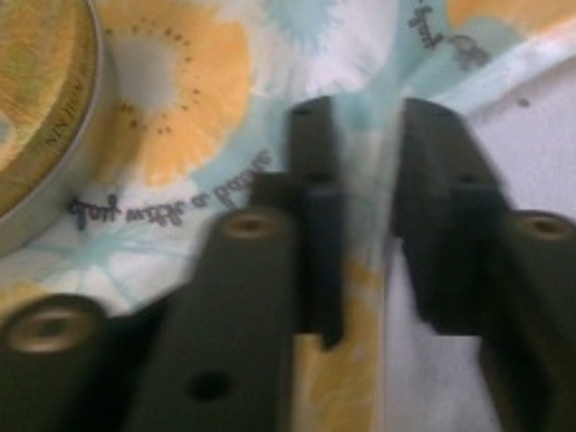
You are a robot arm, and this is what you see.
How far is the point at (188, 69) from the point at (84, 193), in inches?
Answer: about 1.3 inches
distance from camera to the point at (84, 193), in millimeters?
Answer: about 109 millimeters
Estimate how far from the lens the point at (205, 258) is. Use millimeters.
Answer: about 72 millimeters
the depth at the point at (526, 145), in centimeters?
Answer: about 10.5 centimeters
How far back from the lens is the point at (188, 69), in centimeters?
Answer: about 11.5 centimeters
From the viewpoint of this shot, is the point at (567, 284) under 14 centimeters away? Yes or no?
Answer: yes
